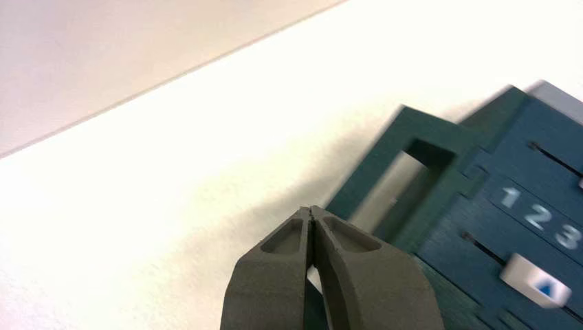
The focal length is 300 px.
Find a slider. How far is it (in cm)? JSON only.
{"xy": [535, 280], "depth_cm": 13.3}
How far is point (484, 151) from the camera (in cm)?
15.6
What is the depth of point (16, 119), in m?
0.26
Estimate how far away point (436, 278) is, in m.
0.15
